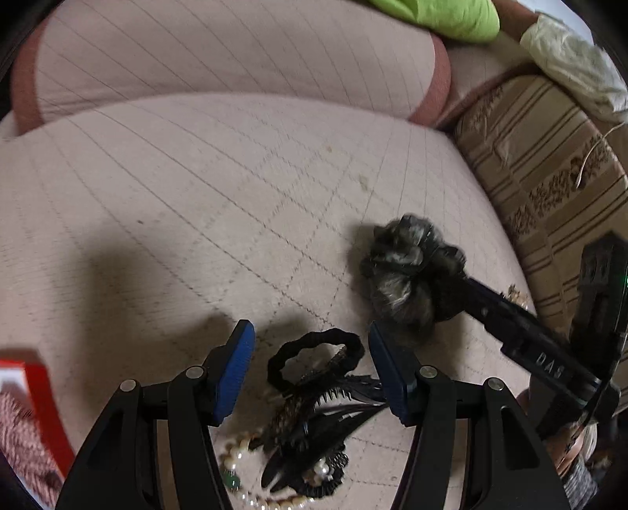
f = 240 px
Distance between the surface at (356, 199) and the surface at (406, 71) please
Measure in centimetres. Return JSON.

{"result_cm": 28.7}

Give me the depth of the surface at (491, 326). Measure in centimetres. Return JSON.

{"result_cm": 10.8}

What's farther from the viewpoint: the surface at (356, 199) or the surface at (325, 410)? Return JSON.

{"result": "surface at (356, 199)"}

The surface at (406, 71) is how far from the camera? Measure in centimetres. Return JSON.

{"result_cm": 28.3}

